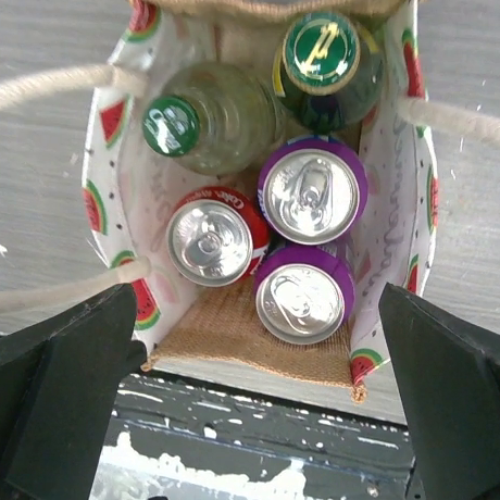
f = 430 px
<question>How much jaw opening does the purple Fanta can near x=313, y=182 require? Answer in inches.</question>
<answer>Something like 2.4 inches.</answer>
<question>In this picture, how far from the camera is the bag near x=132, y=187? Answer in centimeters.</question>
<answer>Roughly 27.3 centimeters.</answer>
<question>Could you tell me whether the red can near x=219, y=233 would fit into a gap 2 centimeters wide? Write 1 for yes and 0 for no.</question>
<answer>0</answer>
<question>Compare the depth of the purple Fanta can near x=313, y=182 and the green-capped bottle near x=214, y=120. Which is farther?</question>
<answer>the purple Fanta can</answer>
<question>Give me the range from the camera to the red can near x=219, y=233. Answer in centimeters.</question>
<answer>Maybe 25.3 centimeters.</answer>
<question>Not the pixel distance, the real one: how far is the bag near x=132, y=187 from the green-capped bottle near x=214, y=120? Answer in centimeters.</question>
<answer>9.6 centimeters or so.</answer>
